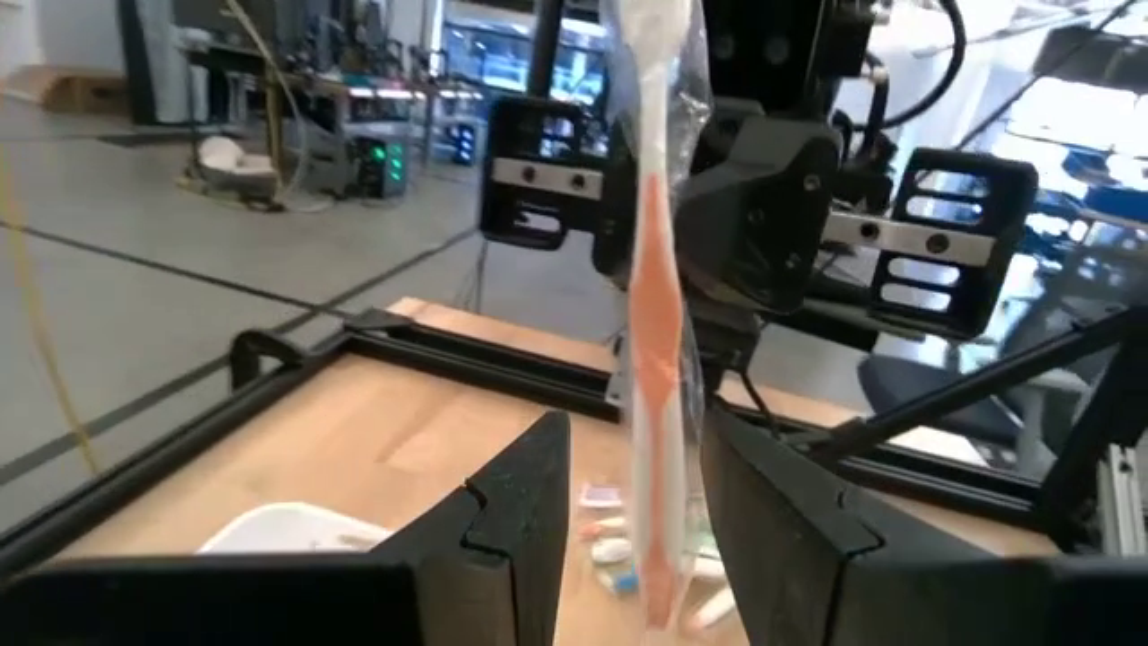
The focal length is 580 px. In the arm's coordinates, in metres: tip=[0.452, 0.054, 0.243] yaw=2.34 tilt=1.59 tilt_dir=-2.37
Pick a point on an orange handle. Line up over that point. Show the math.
Orange handle: at (650, 341)
Spot straight below the gripper: below the picture
Gap right in the picture ≈ 0.004 m
Gap up in the picture ≈ 0.024 m
Picture right, in the arm's axes = (cos(yaw), sin(yaw)) = (cos(2.34), sin(2.34)) = (-0.696, 0.718)
Picture up, in the arm's axes = (-sin(yaw), cos(yaw)) = (-0.718, -0.696)
Move = gap right × picture right + gap up × picture up = 0.004 × (-0.696, 0.718) + 0.024 × (-0.718, -0.696) = (-0.020, -0.014) m
New position = tip + move = (0.452, 0.054) + (-0.020, -0.014) = (0.432, 0.040) m
Distance to move = √((-0.020)² + (-0.014)²) = 0.024 m
Lined up already (within 0.02 m)? 0.024 ≥ 0.02, so no
